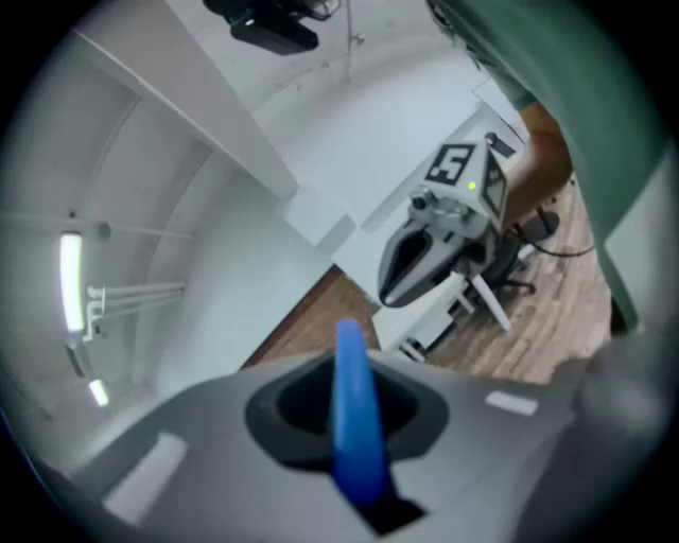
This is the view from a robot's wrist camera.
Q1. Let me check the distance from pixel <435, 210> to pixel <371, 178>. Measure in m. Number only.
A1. 1.477

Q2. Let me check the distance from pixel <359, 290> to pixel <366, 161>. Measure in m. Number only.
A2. 1.302

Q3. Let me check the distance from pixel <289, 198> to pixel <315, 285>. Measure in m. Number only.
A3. 0.908

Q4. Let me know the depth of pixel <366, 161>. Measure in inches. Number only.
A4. 53.7

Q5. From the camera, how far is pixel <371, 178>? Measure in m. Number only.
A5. 1.385

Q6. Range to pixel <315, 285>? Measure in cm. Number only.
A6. 169.4

